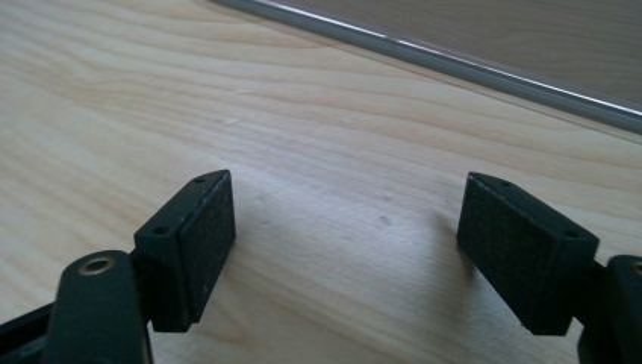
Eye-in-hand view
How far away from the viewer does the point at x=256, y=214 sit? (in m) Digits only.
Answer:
0.107
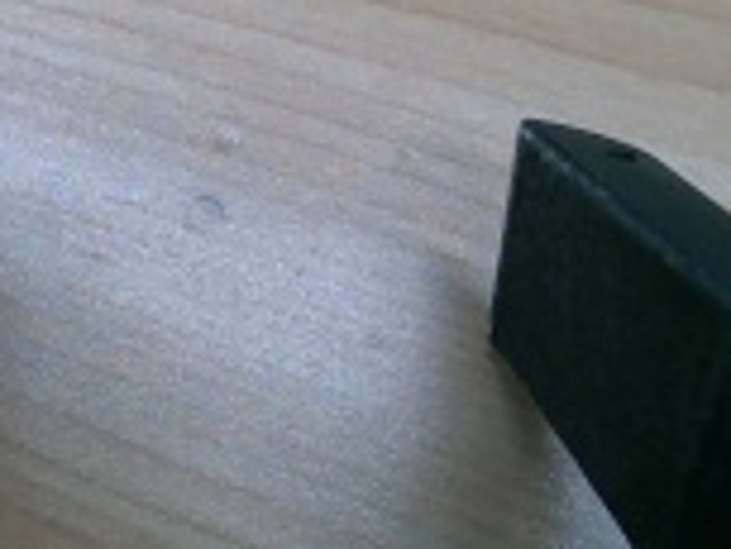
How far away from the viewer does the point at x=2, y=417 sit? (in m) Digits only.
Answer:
0.099
